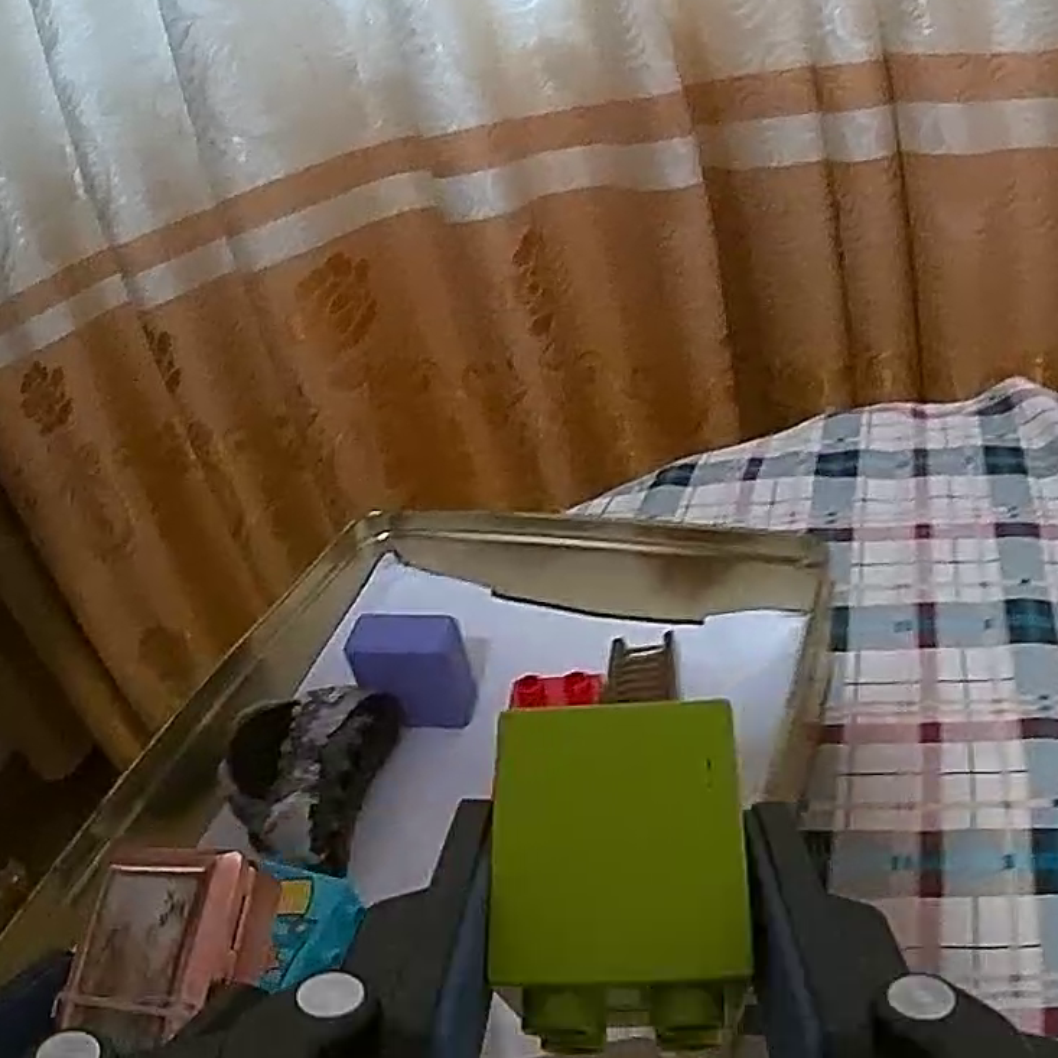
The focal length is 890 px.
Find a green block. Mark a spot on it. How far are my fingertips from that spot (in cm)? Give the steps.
Where the fingertips would meet: at (623, 842), depth ≈ 12.9 cm
Green block: at (618, 804), depth ≈ 11.0 cm
Forward = object depth − fingertip depth = 11.0 − 12.9 = -1.9 cm
Right of the fingertips ≈ -0.1 cm
Down from the fingertips ≈ -1.0 cm
Total distance = √(forward² + right² + down²) = √((-1.9)² + (-0.1)² + (-1.0)²) = 2.1 cm
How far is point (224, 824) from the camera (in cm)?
28.8
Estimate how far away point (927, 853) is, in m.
0.25
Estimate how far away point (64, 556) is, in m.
0.90
